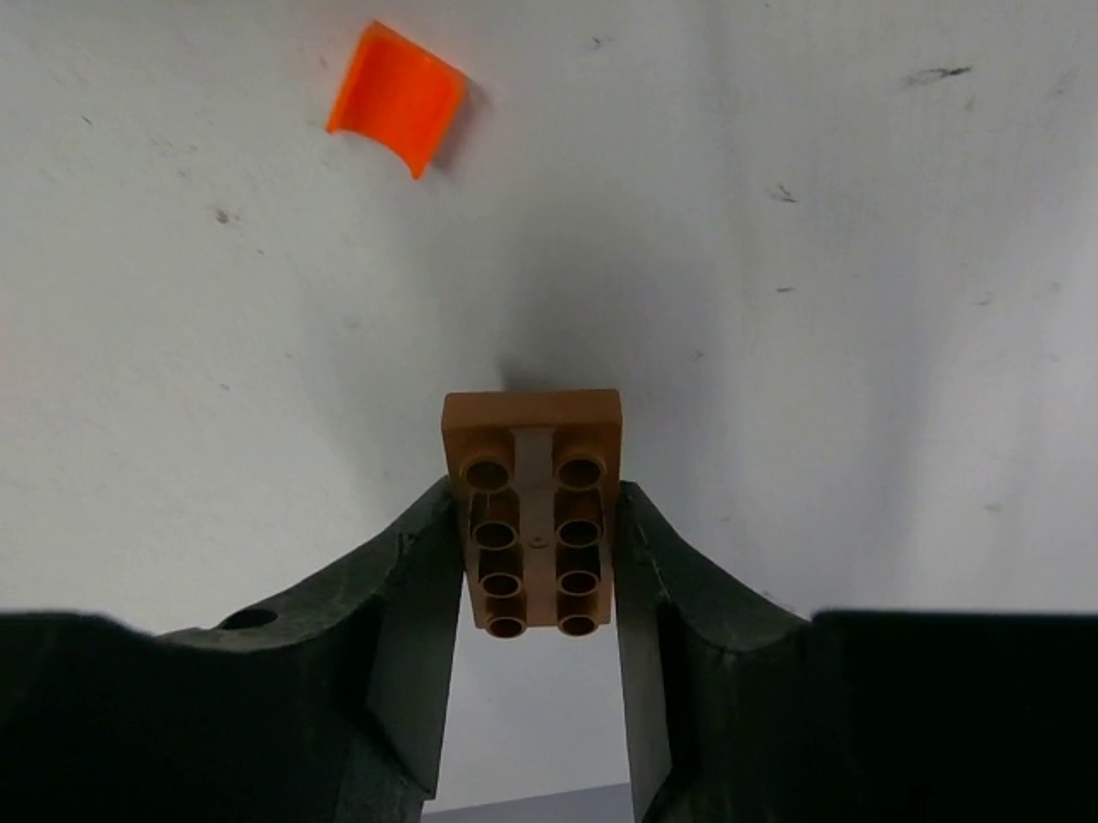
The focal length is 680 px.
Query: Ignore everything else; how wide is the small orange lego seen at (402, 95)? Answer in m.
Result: 0.016 m
